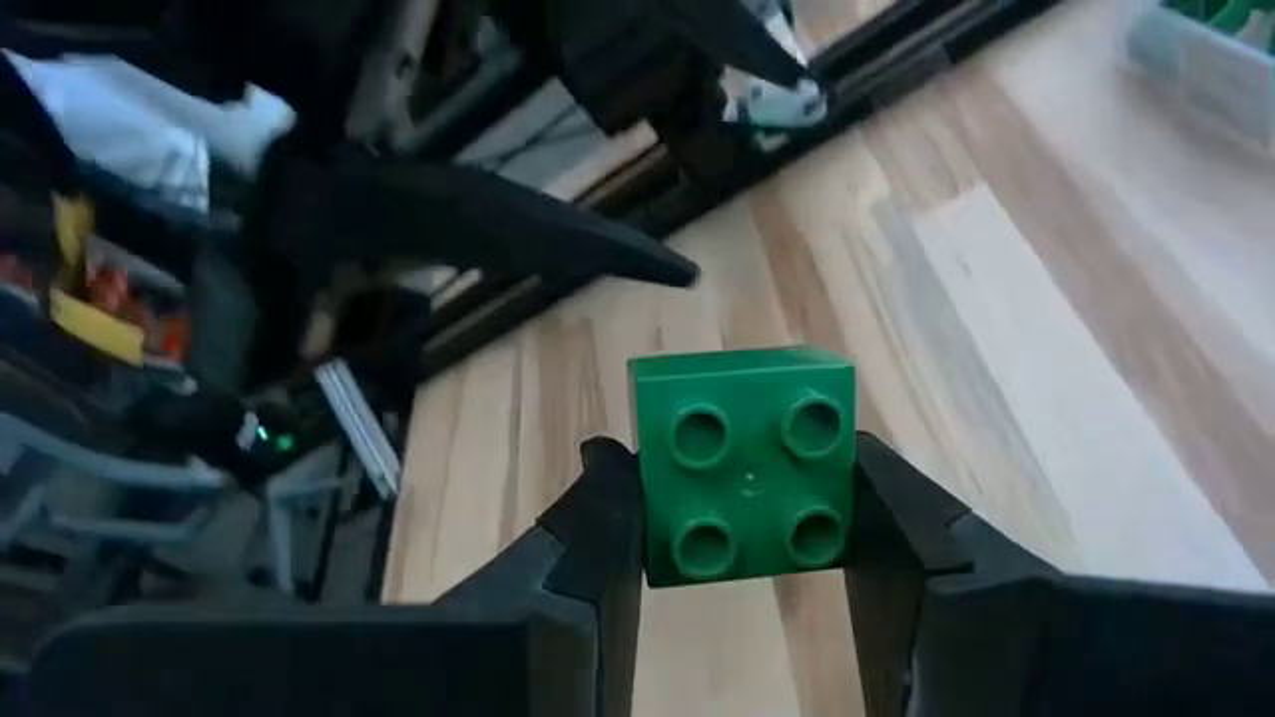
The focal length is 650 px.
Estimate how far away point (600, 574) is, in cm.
6.6
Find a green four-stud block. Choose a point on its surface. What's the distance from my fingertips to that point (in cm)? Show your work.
Where the fingertips would meet: at (711, 474), depth ~ 10.9 cm
Green four-stud block: at (746, 488), depth ~ 9.3 cm
Forward = object depth - fingertip depth = 9.3 - 10.9 = -1.6 cm
Right of the fingertips ~ 0.3 cm
Down from the fingertips ~ -0.1 cm
Total distance = sqrt(forward**2 + right**2 + down**2) = sqrt((-1.6)**2 + 0.3**2 + (-0.1)**2) = 1.6 cm
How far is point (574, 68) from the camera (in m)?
0.399
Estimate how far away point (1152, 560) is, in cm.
23.6
